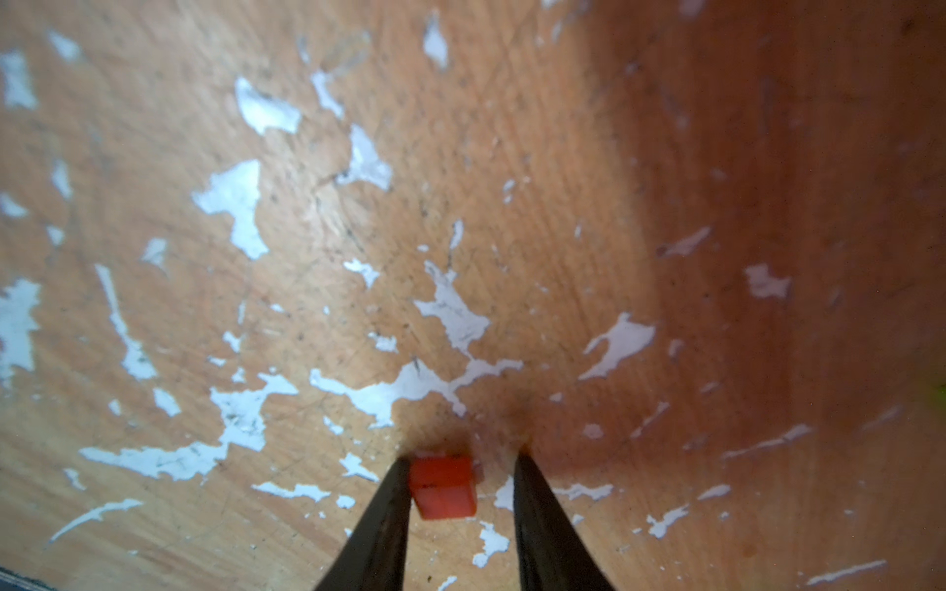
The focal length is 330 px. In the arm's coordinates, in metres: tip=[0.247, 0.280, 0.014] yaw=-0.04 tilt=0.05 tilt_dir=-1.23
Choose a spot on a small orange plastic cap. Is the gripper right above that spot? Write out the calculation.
Small orange plastic cap: pixel (442, 486)
Going straight down, the gripper lands at: (465, 477)
Gap right in the image ≈ -0.006 m
Gap up in the image ≈ 0.004 m
Image right, in the arm's axes = (cos(yaw), sin(yaw)) = (cos(-0.04), sin(-0.04)) = (0.999, -0.040)
Image up, in the arm's axes = (-sin(yaw), cos(yaw)) = (0.040, 0.999)
Move = gap right × image right + gap up × image up = -0.006 × (0.999, -0.040) + 0.004 × (0.040, 0.999) = (-0.006, 0.004) m
Target = tip + move = (0.247, 0.280) + (-0.006, 0.004) = (0.241, 0.284) m
Length of the move = √((-0.006)² + 0.004²) = 0.007 m
Lined up (within 0.02 m)? 0.007 < 0.02, so yes
